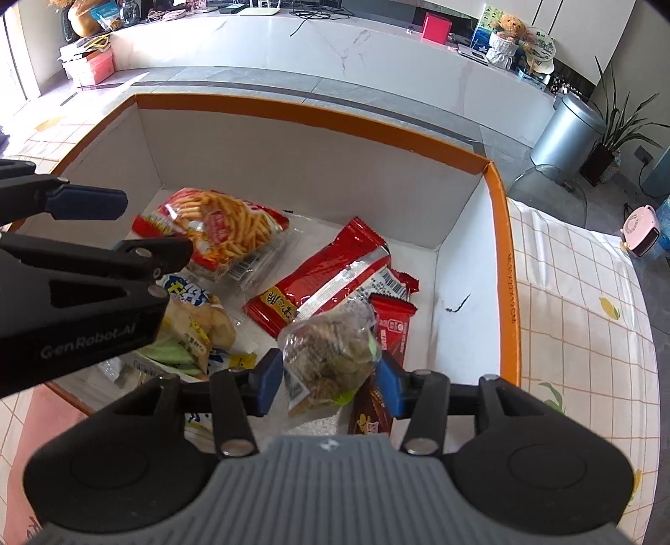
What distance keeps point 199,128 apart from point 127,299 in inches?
7.39

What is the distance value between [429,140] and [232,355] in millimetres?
196

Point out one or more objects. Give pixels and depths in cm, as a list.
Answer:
- checked tablecloth (586, 294): 28.9 cm

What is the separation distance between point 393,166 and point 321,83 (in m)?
1.333

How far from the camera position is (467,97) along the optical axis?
1171 millimetres

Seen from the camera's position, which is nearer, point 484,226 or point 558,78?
point 484,226

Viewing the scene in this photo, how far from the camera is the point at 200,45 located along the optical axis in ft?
3.847

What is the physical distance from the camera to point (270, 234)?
8.43 inches

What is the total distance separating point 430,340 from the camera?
0.771 ft

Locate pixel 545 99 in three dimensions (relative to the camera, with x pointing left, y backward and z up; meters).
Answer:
(-0.994, -1.019, 0.850)

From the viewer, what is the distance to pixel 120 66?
127.5cm

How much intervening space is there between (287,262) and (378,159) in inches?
4.29

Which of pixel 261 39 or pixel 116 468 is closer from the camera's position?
pixel 116 468

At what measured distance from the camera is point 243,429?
0.063 m

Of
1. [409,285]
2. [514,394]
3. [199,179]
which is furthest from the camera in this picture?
[199,179]

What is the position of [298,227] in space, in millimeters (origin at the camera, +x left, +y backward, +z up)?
(29, -275, 48)

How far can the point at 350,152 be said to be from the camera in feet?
0.692

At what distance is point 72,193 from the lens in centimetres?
11.5
